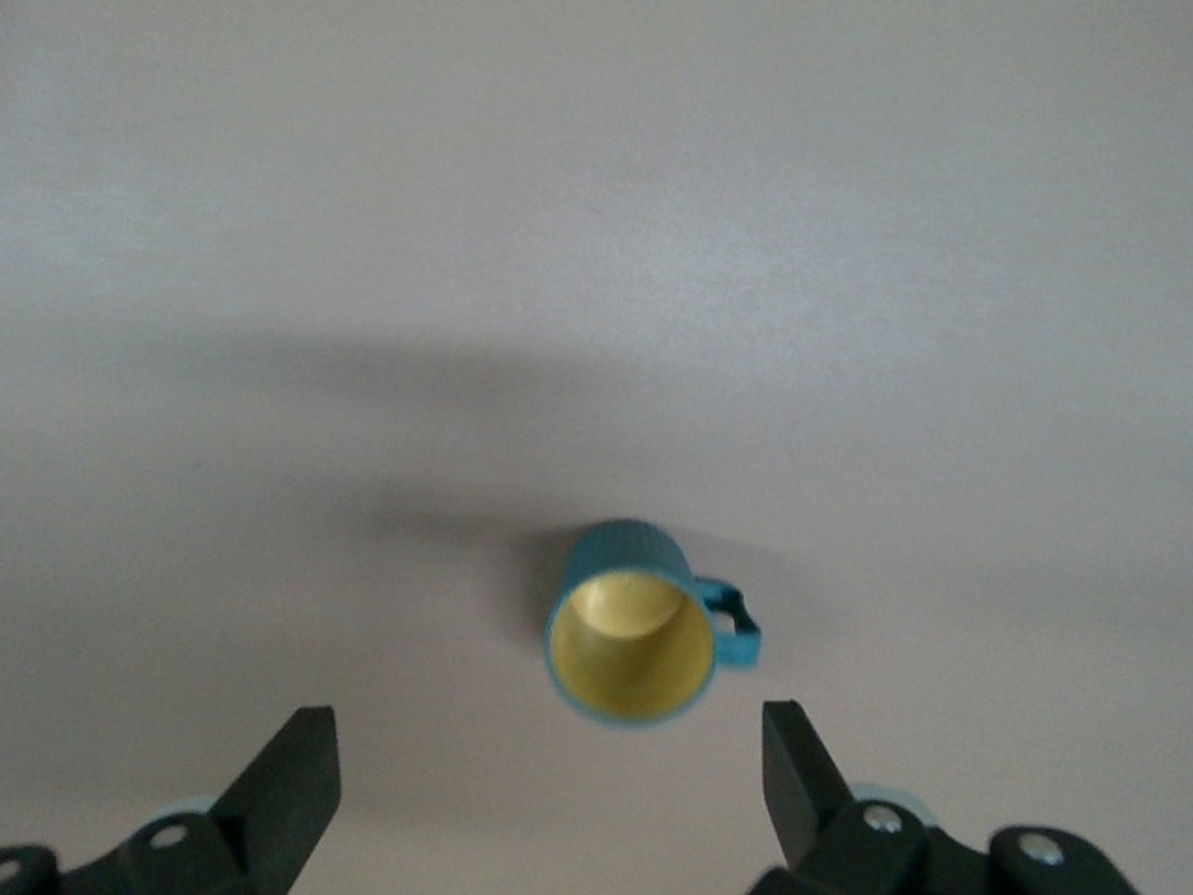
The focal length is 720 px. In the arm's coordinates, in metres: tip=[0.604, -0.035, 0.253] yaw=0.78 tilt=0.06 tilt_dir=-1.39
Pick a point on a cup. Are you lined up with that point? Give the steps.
Cup: at (630, 644)
Spot straight below the gripper: (592, 480)
Gap right in the picture ~ 0.023 m
Gap up in the picture ~ -0.097 m
Picture right, in the arm's axes = (cos(yaw), sin(yaw)) = (cos(0.78), sin(0.78)) = (0.711, 0.703)
Picture up, in the arm's axes = (-sin(yaw), cos(yaw)) = (-0.703, 0.711)
Move = gap right * picture right + gap up * picture up = 0.023 * (0.711, 0.703) + (-0.097) * (-0.703, 0.711) = (0.085, -0.053) m
Goal = tip + move = (0.604, -0.035) + (0.085, -0.053) = (0.689, -0.088) m
Distance to move = sqrt(0.085**2 + (-0.053)**2) = 0.100 m
Lined up (within 0.02 m)? 0.100 >= 0.02, so no
